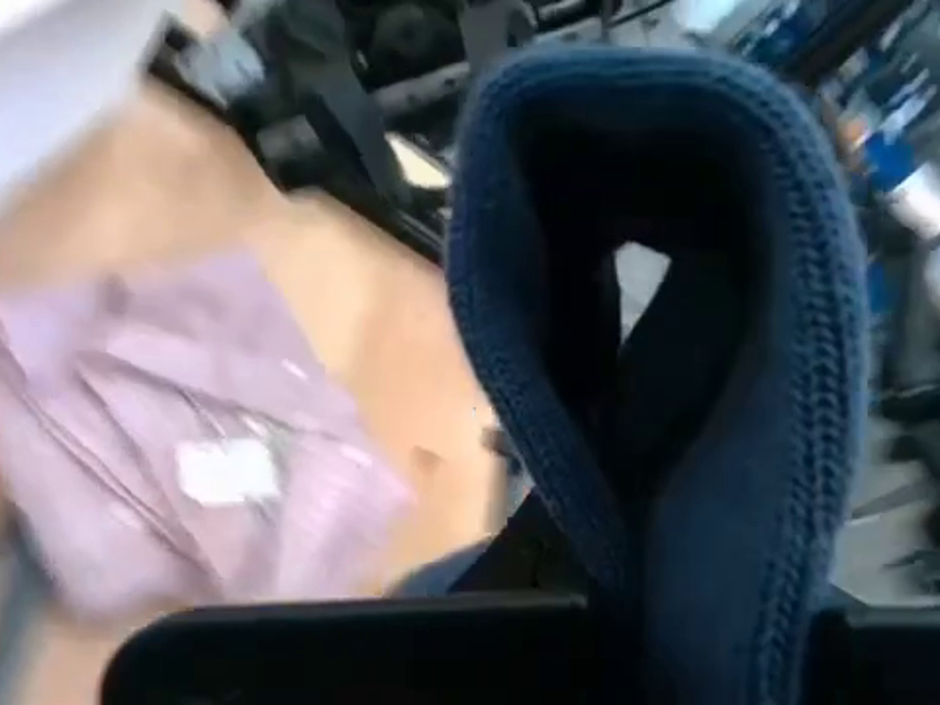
Question: If the camera had to dodge the white tag near (228, 470), which way should it dodge, left or right?
Answer: right

Question: In a horizontally flipped print of this photo, which half, left or right, should you tell a friend to check for the white tag near (228, 470)?
Answer: right

